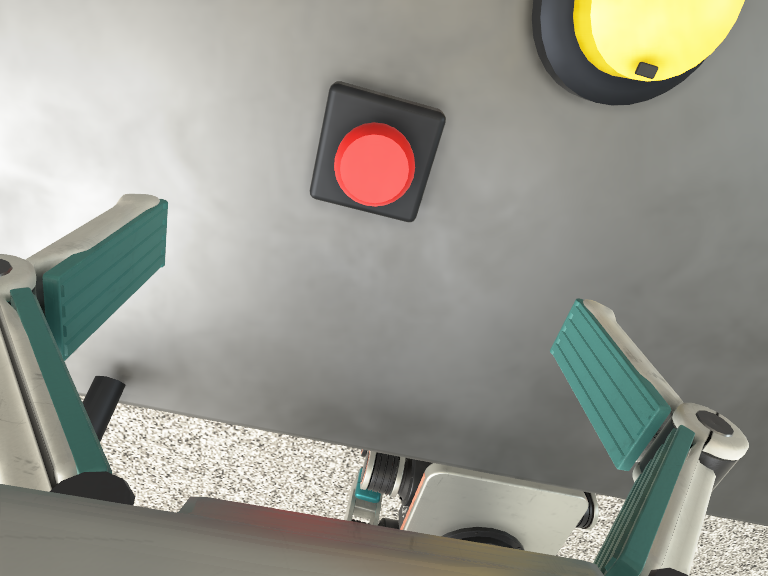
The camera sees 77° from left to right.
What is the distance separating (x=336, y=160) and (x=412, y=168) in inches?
1.76

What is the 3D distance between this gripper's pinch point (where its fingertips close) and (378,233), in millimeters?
185

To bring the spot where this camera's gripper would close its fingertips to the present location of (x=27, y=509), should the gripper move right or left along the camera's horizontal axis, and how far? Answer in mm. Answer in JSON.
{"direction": "left", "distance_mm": 30}

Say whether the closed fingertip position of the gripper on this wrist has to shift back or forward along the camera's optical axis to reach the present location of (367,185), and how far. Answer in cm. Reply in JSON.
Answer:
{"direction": "forward", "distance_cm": 11.2}

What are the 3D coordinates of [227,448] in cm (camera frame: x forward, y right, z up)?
(155.2, -50.4, -51.7)

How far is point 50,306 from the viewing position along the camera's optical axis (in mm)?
110

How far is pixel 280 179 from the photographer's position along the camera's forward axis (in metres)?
0.335

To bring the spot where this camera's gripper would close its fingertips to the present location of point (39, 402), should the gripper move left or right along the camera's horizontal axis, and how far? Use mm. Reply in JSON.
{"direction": "left", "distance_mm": 52}

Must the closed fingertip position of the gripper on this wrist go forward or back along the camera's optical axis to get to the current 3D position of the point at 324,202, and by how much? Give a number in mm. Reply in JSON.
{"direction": "forward", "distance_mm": 171}

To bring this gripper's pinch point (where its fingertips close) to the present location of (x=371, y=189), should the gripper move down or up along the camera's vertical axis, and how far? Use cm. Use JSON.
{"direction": "up", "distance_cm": 5.6}

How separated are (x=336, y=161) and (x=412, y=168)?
0.045 metres

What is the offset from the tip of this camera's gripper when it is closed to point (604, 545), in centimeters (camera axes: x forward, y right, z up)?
(-6.8, 5.1, -5.9)

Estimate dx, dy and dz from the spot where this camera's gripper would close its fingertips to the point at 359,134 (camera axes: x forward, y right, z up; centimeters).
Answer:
(10.1, -1.0, 8.4)

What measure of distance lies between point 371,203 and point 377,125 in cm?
4.5

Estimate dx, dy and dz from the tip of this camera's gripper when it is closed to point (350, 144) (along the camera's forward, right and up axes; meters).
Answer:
(0.101, -0.016, 0.079)

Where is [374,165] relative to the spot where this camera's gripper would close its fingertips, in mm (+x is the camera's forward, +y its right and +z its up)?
(107, -2, 68)

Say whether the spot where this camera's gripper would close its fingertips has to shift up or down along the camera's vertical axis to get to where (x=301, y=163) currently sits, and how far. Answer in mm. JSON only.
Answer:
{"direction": "up", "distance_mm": 83}

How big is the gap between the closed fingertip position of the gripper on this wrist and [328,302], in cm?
21.3

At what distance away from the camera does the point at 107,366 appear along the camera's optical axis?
410 mm

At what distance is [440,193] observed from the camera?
0.340 meters
